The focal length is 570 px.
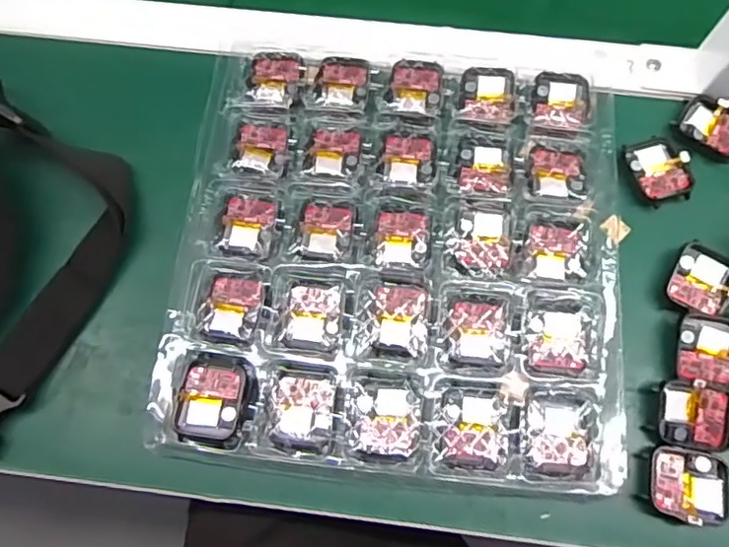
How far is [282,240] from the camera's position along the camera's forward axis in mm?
351

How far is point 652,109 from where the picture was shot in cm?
38.7

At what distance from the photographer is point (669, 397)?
32.6 centimetres

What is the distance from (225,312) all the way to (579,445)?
21.5cm

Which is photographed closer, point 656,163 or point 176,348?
point 176,348

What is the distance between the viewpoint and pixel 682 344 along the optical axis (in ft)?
1.102

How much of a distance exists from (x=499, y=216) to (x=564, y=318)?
74 mm

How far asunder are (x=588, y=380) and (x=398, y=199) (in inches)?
6.09

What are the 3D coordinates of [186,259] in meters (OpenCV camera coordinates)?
(-0.108, -0.008, 0.343)

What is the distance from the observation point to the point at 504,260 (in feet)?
1.137

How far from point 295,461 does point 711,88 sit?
367 mm

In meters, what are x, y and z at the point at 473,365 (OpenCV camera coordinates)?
(0.063, 0.053, 0.330)

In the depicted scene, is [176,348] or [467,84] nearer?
[176,348]

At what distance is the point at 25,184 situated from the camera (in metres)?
0.364

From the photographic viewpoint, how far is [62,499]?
108.5 centimetres

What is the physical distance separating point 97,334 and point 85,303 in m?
0.021

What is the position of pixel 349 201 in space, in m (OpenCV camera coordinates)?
(-0.009, -0.045, 0.355)

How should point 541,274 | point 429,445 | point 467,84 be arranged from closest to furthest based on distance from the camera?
point 429,445
point 541,274
point 467,84

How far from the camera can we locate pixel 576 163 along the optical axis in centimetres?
37.0

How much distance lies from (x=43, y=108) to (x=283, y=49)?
0.203 m

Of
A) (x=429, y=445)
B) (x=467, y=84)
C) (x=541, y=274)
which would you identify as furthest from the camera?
(x=467, y=84)

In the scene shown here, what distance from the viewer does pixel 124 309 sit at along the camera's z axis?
0.351 meters

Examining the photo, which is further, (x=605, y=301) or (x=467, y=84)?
(x=467, y=84)
